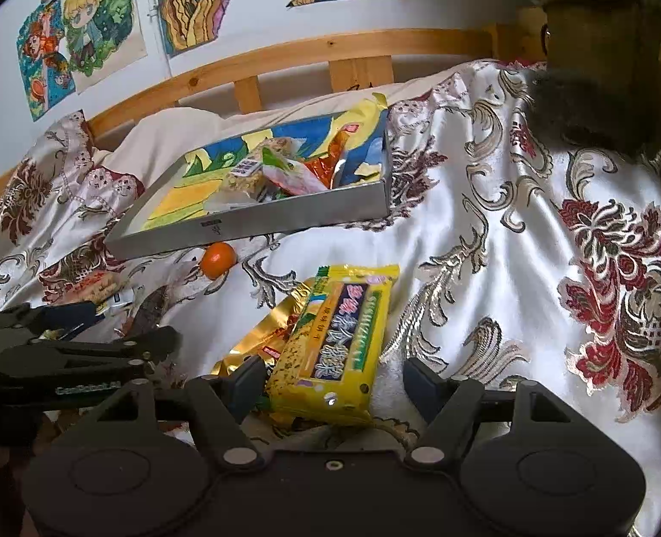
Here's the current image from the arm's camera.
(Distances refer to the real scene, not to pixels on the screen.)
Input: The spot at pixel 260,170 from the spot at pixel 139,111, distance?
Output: 52.0 centimetres
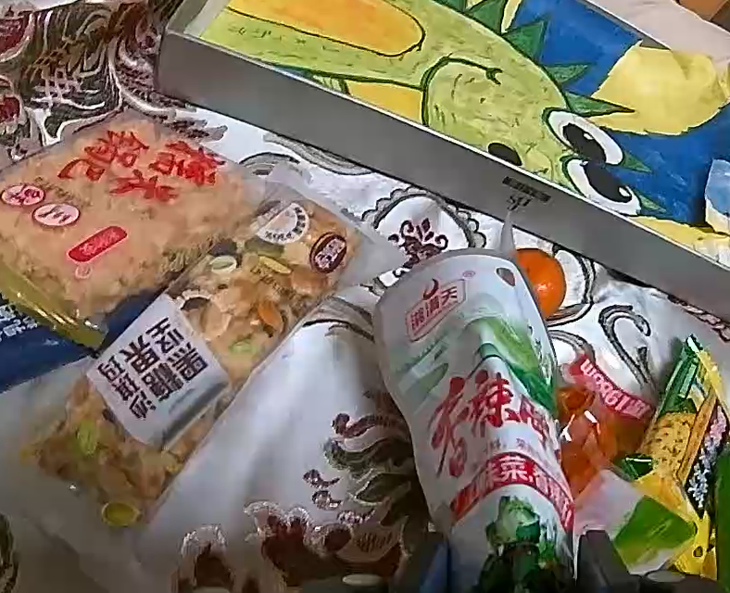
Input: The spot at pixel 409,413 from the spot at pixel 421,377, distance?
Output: 1.0 centimetres
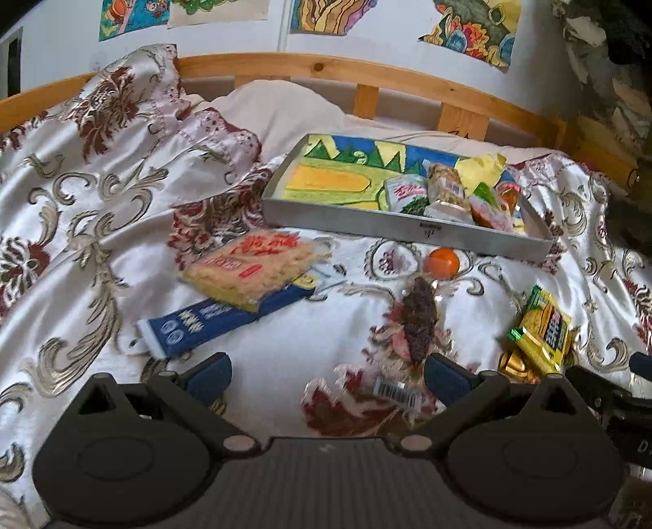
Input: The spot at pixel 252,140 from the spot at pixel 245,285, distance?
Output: 31.9 centimetres
